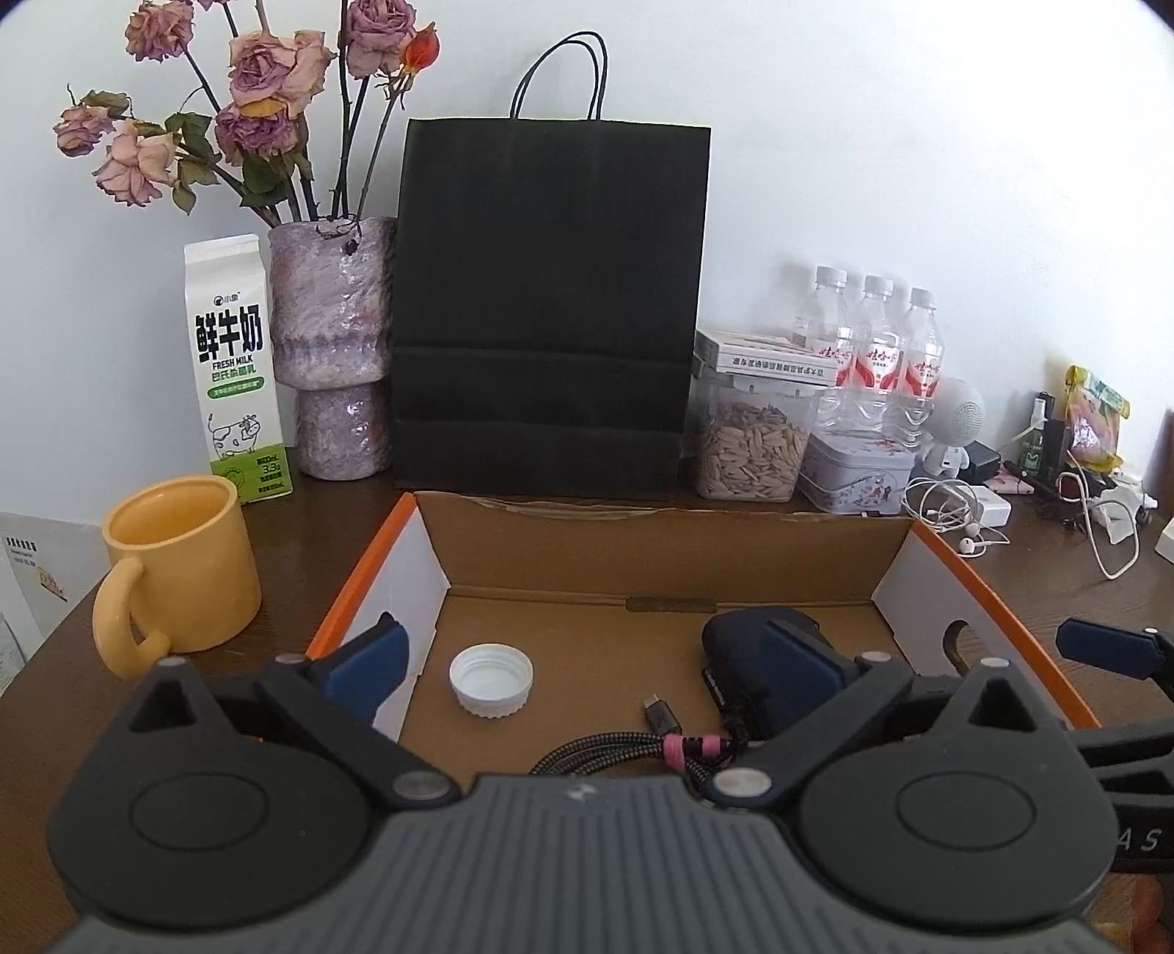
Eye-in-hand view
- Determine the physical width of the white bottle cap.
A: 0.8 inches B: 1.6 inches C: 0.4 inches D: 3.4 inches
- B
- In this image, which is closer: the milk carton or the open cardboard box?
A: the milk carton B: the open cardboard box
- B
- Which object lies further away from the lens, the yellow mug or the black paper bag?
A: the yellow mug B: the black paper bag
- B
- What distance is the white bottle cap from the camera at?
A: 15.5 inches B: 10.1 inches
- B
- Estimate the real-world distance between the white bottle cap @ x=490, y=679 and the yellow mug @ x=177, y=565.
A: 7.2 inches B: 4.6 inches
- A
